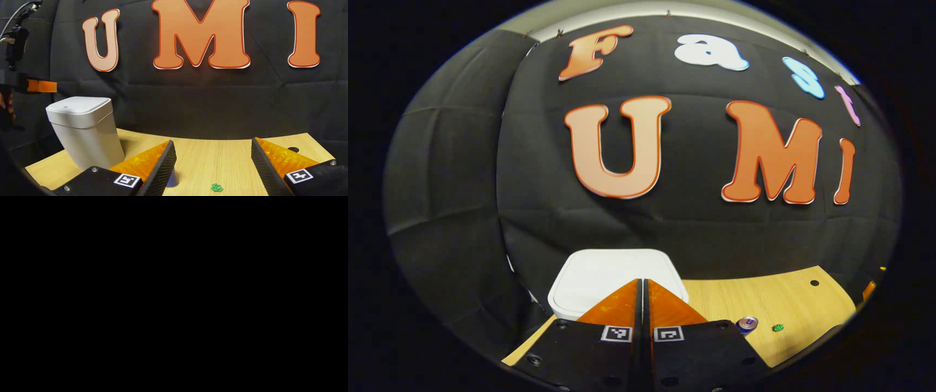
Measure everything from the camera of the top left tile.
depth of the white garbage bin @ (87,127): 440 mm
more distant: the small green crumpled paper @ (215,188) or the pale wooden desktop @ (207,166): the pale wooden desktop
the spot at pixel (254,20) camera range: 480 mm
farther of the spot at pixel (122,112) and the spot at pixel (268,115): the spot at pixel (122,112)
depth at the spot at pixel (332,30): 371 mm
